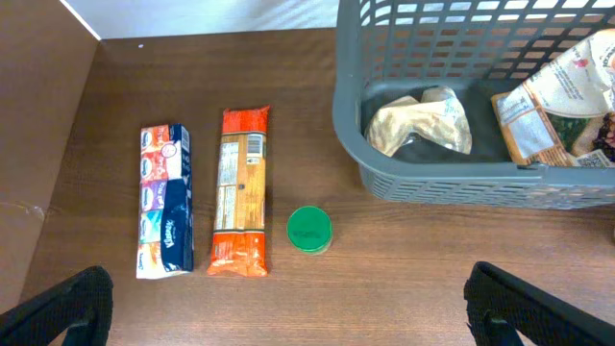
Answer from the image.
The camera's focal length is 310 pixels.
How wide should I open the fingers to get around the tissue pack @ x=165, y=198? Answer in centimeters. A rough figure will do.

8

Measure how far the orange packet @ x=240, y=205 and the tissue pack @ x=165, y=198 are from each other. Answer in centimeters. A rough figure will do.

12

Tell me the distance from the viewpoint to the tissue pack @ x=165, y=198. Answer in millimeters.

521

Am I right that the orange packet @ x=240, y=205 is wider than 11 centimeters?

no

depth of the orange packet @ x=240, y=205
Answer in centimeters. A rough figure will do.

53

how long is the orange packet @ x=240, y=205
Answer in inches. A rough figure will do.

12

